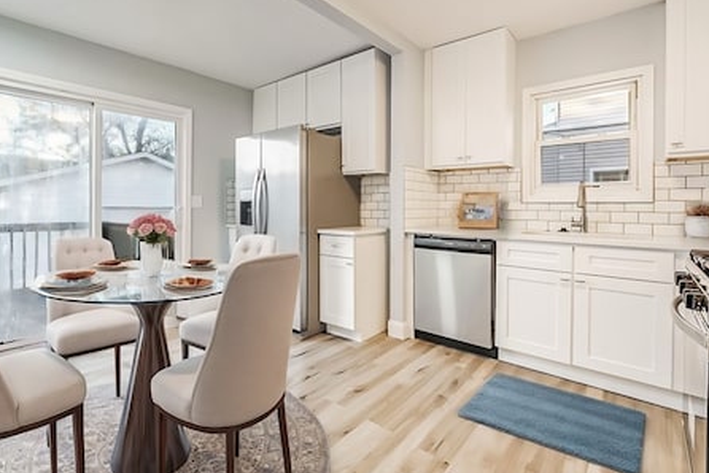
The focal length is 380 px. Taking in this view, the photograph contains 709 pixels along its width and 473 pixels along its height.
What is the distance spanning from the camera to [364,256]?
3287mm

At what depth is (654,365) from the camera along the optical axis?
7.41 ft

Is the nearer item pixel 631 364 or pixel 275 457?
pixel 275 457

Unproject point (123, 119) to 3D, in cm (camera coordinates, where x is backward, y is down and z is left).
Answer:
(-343, -111, 218)

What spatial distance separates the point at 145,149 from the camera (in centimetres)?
362

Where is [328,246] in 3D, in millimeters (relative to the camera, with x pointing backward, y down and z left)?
(-3370, 73, 240)

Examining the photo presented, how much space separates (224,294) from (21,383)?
86 cm

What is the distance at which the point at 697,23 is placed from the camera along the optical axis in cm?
215

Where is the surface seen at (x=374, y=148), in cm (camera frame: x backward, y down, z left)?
(-332, -80, -17)

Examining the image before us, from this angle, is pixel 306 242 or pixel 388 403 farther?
pixel 306 242

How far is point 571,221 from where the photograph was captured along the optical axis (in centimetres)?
298

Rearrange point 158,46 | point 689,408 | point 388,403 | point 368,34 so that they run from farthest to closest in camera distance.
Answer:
point 158,46 > point 368,34 > point 388,403 > point 689,408

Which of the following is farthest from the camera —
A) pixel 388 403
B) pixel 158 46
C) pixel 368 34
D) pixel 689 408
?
pixel 158 46

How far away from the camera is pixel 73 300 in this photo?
1371mm

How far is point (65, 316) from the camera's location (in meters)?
2.18

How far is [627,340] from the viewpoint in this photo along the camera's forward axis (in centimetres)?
233

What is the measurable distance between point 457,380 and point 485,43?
2519 millimetres

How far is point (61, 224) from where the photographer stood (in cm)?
316

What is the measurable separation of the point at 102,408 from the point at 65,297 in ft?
3.69

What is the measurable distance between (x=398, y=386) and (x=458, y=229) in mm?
1495

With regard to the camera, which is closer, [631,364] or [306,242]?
[631,364]

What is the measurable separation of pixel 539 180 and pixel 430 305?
1367mm

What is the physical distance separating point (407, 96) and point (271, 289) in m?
2.43
